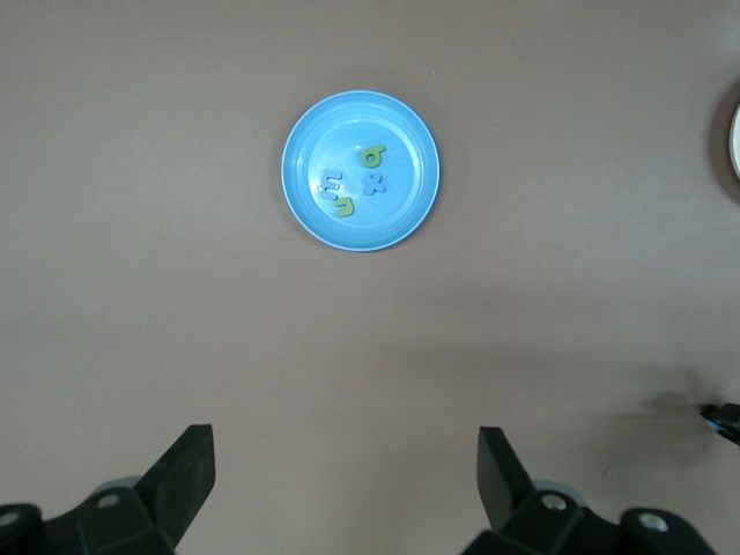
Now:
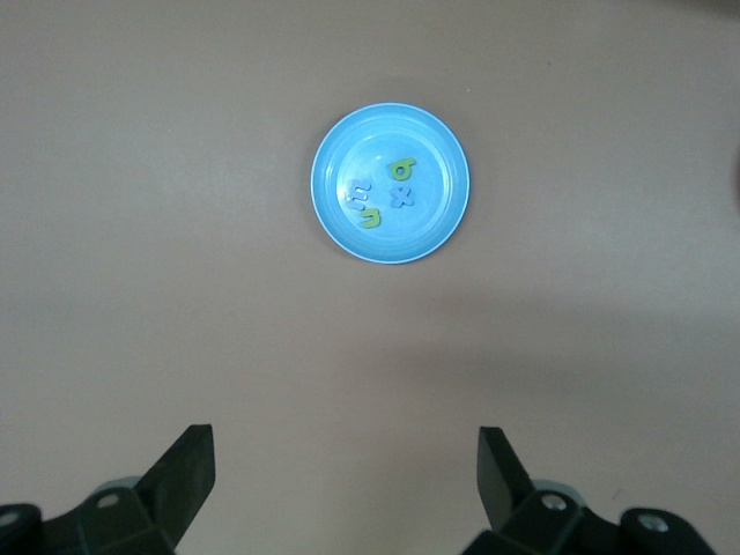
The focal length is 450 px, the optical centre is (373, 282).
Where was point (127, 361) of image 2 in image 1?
[112, 363]
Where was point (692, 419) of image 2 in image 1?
[678, 391]
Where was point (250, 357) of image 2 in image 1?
[233, 353]
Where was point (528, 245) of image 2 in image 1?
[504, 225]
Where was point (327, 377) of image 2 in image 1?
[311, 368]
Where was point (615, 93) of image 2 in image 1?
[582, 67]
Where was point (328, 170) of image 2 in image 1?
[299, 161]
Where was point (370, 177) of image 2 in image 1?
[341, 166]
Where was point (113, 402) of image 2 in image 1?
[101, 405]
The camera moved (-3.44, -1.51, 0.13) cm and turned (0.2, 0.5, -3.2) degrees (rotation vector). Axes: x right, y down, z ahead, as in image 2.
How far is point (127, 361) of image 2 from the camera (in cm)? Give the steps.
Same point in image 1: (112, 363)
Lens distortion: small
With the camera's turn undone = (112, 363) rotated by (-0.2, -0.5, 3.2) degrees = (102, 350)
Parallax in x = 102 − 127 = -25 px
Pixels from centre = 102 − 373 = -271 px
Depth = (focal length × move right − pixels from centre × move ahead) ÷ parallax = (450 × (-3.44) − (-271) × 0.13) ÷ (-25) = (-1548 − (-35.23)) ÷ (-25) = -1512.77 ÷ (-25) = 60.5 cm
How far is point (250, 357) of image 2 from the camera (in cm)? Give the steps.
Same point in image 1: (233, 353)
Lens distortion: small
With the camera's turn undone = (233, 353) rotated by (-0.2, -0.5, 3.2) degrees = (225, 347)
Parallax in x = 225 − 250 = -25 px
Pixels from centre = 225 − 373 = -148 px
Depth = (focal length × move right − pixels from centre × move ahead) ÷ parallax = (450 × (-3.44) − (-148) × 0.13) ÷ (-25) = (-1548 − (-19.24)) ÷ (-25) = -1528.76 ÷ (-25) = 61.2 cm
